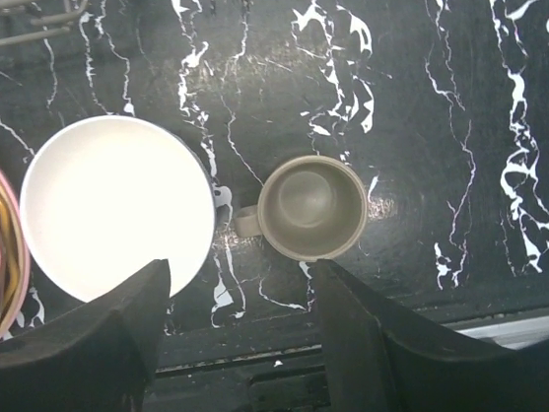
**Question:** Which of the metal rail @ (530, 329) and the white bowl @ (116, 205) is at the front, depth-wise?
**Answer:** The white bowl.

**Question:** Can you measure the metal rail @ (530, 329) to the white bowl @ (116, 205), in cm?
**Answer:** Roughly 32.3 cm.

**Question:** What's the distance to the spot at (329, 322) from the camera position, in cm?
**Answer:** Roughly 12.4 cm.

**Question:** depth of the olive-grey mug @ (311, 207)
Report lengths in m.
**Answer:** Roughly 0.311 m.

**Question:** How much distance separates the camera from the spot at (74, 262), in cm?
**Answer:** Roughly 25.2 cm.

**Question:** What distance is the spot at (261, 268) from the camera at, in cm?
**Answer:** Roughly 32.4 cm.

